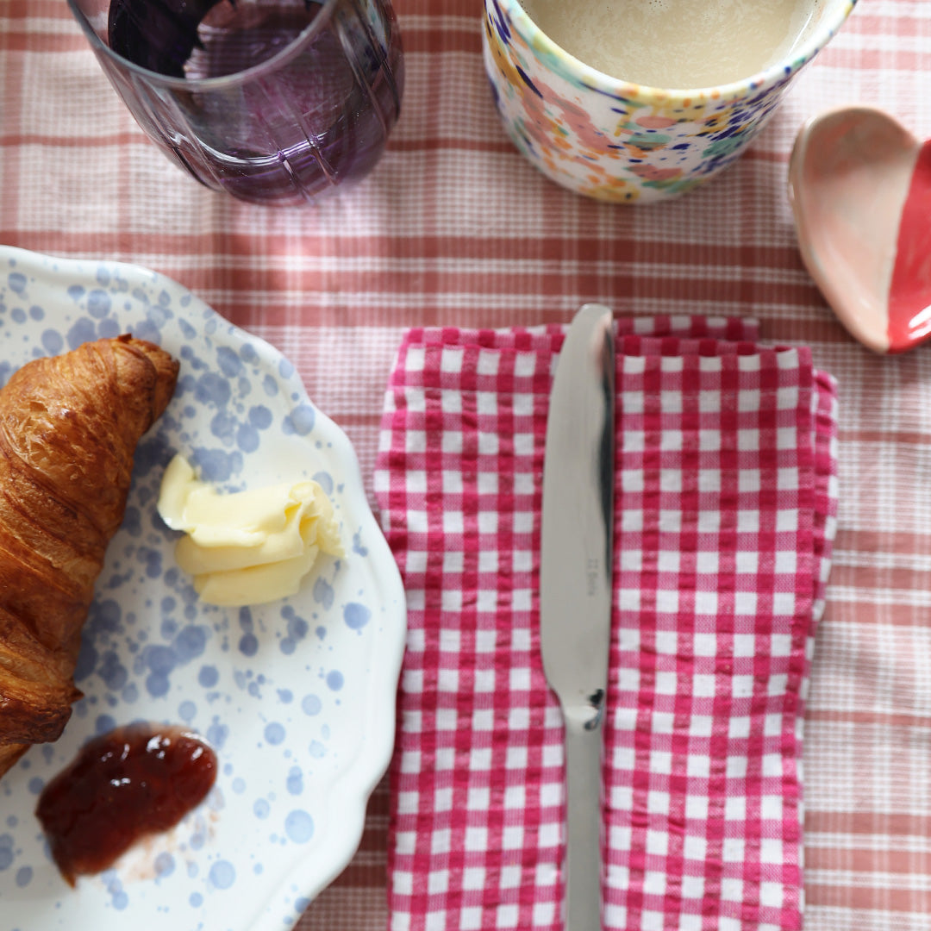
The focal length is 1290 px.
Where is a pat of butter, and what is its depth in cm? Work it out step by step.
Position in the image: (246, 536)
Edges: (163, 520), (341, 553)
Span in pixels = √((341 - 163)² + (553 - 520)²) = 181 px
Actual span ≈ 4.8 cm
Depth = focal length · actual span / span in pixels = 1290 · 4.8 / 181 = 34.2 cm
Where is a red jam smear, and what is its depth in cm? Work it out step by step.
Position in the image: (123, 793)
Edges: (50, 841), (203, 741)
Span in pixels = √((203 - 50)² + (841 - 741)²) = 183 px
Actual span ≈ 4.9 cm
Depth = focal length · actual span / span in pixels = 1290 · 4.9 / 183 = 34.5 cm
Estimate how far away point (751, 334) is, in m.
0.362
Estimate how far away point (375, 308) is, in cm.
36.4
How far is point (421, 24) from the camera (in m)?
0.364
